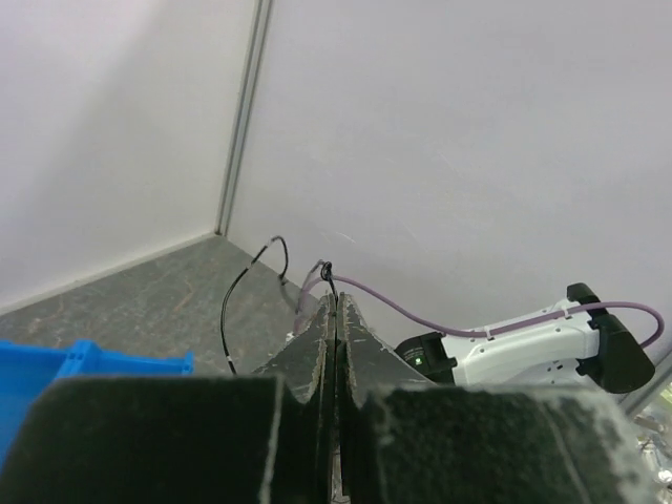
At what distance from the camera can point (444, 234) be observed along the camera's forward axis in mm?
858

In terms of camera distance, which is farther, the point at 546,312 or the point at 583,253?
the point at 583,253

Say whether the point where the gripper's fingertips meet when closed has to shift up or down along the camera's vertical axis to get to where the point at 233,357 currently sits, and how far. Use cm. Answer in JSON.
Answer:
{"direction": "down", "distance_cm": 18.0}

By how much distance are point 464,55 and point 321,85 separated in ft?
0.999

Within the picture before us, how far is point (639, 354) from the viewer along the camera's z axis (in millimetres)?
484

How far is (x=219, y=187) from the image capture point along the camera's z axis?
3.551ft

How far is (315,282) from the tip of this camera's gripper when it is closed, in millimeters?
876

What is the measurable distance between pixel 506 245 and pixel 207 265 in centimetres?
67.8

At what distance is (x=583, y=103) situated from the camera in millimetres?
670

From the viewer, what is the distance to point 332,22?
2.728 ft

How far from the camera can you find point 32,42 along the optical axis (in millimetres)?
583

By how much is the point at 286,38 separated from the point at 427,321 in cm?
70.0

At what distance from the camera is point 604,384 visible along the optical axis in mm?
500

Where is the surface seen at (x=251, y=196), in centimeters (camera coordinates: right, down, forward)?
(-23.9, -14.8, 108.3)

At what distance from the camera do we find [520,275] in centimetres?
80.8

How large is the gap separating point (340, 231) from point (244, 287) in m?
0.263

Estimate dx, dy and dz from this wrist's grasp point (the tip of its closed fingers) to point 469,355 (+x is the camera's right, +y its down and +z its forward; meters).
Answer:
(0.155, 0.103, 0.342)

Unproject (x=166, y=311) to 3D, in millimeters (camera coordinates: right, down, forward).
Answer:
(-356, 118, 829)

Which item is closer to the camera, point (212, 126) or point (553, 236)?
point (553, 236)

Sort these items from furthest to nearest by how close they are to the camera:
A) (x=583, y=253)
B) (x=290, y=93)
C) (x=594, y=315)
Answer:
(x=290, y=93)
(x=583, y=253)
(x=594, y=315)

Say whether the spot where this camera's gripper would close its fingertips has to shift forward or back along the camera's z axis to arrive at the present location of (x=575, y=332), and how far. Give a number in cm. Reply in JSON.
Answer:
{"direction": "forward", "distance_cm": 32.8}

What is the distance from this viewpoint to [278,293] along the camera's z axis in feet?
3.247

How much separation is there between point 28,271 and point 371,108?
721 millimetres

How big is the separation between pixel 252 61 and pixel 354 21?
26.3 cm

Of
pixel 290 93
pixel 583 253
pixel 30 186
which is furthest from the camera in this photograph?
pixel 290 93

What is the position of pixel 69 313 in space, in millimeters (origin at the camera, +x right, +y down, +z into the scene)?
(-502, 111, 751)

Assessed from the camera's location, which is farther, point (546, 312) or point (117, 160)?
point (117, 160)
